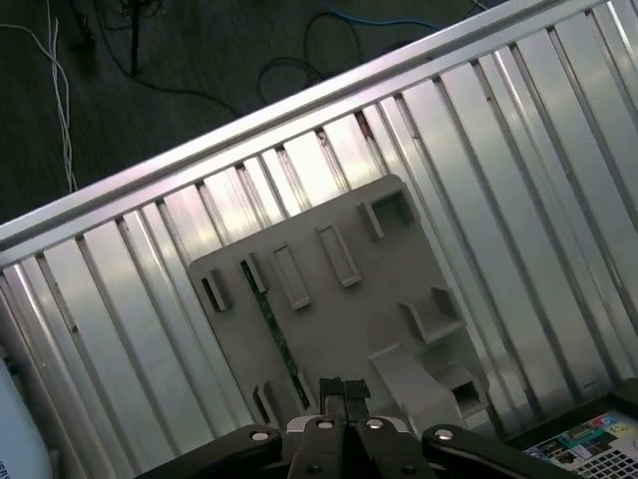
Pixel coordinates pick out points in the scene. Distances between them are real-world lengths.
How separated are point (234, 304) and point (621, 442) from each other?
0.331 metres

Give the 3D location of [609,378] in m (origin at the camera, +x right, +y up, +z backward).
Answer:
(0.271, -0.124, -0.362)

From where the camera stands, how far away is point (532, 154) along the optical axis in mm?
363

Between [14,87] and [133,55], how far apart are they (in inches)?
14.97

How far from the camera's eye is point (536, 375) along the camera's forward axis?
36.1cm

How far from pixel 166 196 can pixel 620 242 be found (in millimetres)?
422

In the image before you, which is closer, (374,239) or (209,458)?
(209,458)

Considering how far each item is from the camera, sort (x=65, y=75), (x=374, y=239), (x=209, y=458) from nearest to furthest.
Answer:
(x=209, y=458) < (x=374, y=239) < (x=65, y=75)

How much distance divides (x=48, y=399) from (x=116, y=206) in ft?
0.603

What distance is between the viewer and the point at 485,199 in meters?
0.364

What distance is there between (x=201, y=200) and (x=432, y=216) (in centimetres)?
21.1

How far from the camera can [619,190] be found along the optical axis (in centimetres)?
36.5

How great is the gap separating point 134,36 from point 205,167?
1029mm

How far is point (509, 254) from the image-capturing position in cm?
36.3

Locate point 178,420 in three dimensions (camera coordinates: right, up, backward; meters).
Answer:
(-0.125, -0.158, -0.353)

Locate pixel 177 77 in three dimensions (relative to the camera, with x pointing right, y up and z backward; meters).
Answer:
(-0.420, 0.506, -1.183)

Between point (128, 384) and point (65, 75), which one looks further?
point (65, 75)

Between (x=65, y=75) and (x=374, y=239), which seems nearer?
(x=374, y=239)

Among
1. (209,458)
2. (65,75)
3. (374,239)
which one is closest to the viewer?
(209,458)

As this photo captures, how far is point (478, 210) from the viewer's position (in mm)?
362

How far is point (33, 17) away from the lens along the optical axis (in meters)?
1.173

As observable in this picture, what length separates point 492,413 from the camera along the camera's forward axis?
0.363m

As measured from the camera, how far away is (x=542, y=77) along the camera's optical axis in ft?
1.193
